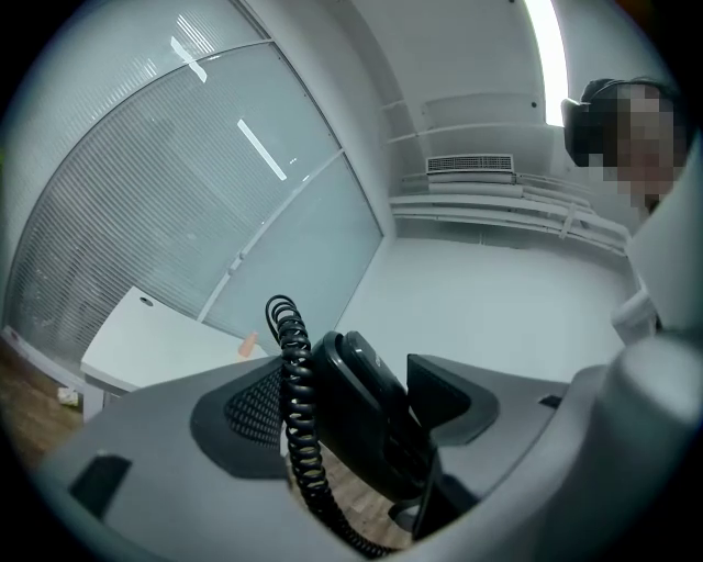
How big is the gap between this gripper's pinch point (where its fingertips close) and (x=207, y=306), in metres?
0.97

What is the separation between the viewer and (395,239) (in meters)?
2.24

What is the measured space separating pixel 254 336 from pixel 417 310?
4.415 feet

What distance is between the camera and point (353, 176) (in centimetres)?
139.5

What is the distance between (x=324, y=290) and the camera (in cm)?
139.8

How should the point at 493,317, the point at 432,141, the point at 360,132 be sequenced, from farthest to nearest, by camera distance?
1. the point at 432,141
2. the point at 360,132
3. the point at 493,317

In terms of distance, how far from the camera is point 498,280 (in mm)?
1361

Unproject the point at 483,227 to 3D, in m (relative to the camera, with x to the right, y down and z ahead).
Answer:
(1.783, -0.698, 1.849)

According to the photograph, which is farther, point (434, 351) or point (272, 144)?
point (434, 351)

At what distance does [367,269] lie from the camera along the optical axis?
1.84 metres

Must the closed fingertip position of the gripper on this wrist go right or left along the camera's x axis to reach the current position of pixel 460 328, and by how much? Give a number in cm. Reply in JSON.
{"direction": "right", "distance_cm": 92.3}

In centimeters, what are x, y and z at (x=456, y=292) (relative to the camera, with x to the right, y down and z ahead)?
(101.5, 13.2, 146.0)

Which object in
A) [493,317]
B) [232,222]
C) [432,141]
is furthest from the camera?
[432,141]

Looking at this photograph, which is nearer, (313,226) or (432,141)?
(313,226)

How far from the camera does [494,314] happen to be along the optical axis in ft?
3.90

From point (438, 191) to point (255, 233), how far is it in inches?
72.96

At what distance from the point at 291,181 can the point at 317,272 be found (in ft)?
2.27

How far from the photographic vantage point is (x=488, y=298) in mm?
1302

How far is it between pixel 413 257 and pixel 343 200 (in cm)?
108.7

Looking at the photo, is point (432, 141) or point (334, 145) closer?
point (334, 145)

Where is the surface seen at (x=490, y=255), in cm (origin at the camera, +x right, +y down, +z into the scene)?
(158.3, -27.4, 156.9)

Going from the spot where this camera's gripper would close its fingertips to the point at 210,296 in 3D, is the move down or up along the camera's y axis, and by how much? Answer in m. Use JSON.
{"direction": "down", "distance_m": 0.040}

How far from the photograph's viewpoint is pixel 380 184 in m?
1.73

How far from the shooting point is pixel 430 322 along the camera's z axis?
138.1cm

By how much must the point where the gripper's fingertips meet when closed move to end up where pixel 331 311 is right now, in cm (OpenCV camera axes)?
(-20.3, 24.5, 139.9)

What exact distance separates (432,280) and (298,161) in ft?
5.26

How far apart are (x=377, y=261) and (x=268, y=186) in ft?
4.64
